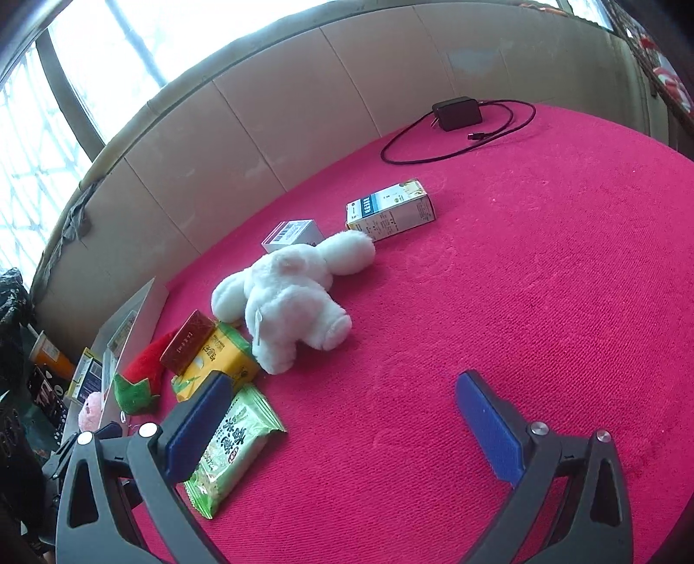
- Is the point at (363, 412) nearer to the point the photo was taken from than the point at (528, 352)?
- No
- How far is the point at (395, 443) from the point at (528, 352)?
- 76 millimeters
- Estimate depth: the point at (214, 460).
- 126 millimeters
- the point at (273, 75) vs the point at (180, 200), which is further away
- The point at (180, 200)
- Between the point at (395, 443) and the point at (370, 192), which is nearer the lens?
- The point at (395, 443)
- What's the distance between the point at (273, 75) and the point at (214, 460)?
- 487 millimeters
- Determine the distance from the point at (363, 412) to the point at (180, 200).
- 444 millimeters
